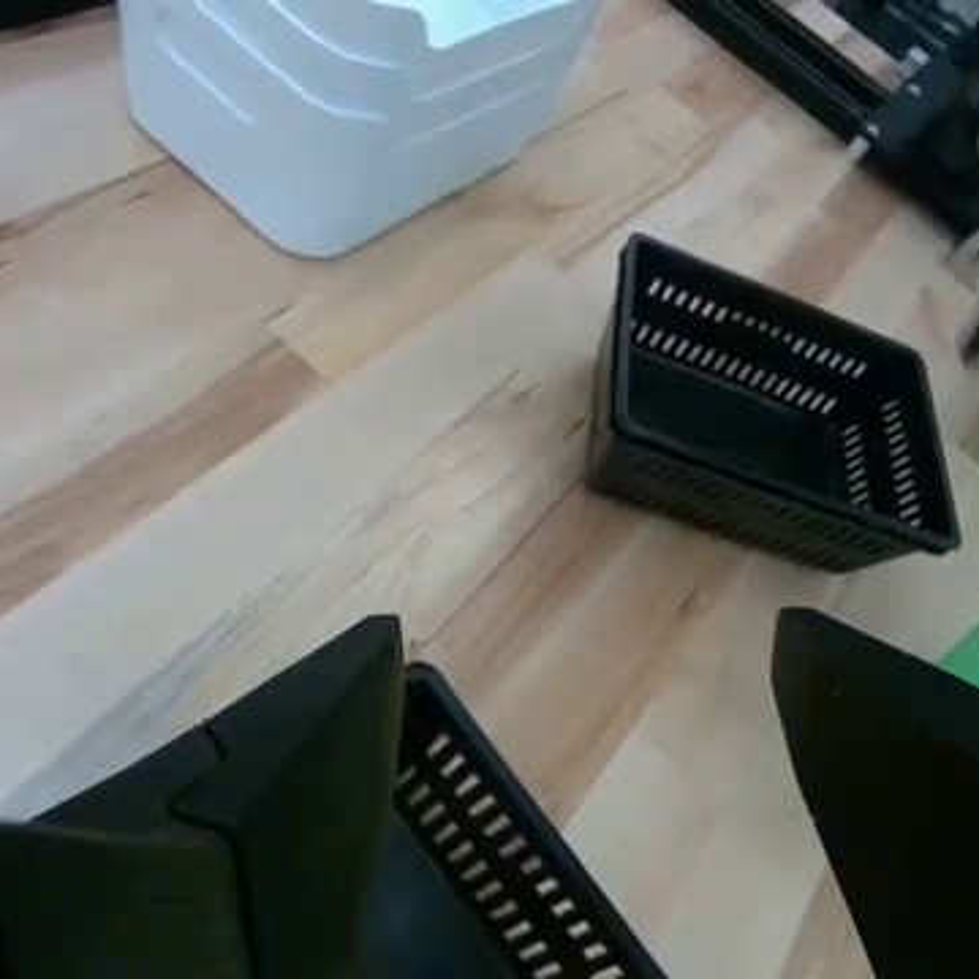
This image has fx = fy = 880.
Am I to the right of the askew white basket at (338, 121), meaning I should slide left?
yep
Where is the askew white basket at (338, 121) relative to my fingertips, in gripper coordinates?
left: 0.073 metres / up: 0.076 metres / forward: 0.255 metres
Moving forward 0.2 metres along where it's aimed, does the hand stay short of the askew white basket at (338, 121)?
yep
